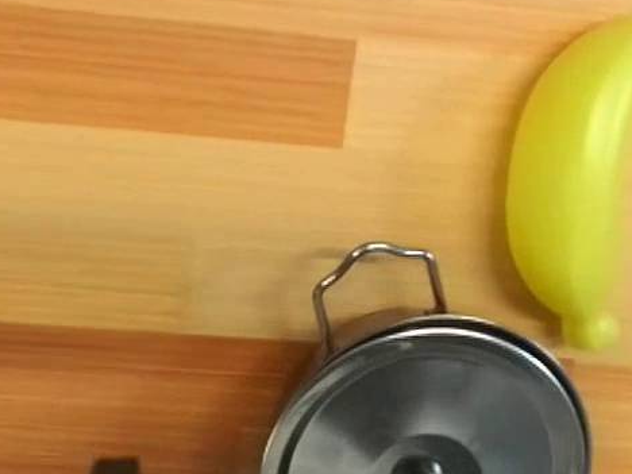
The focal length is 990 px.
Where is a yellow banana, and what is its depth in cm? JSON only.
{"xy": [590, 93], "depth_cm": 27.2}
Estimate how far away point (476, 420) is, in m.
0.305
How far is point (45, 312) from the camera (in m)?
0.308
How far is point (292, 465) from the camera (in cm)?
30.9
